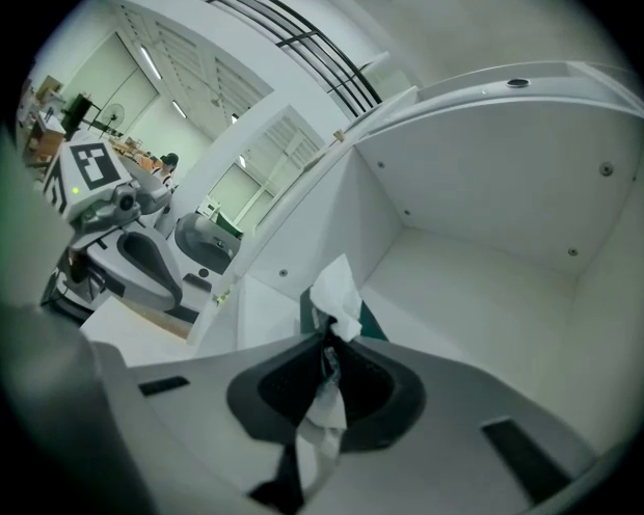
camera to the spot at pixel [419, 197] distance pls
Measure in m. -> about 0.256 meters
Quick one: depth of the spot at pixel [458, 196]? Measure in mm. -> about 185 millimeters
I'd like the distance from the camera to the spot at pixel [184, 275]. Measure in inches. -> about 27.3 inches
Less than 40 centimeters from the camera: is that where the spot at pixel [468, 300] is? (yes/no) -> yes
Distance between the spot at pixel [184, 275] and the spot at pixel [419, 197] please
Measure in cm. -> about 104.5 centimeters
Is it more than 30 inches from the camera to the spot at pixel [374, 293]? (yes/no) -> no
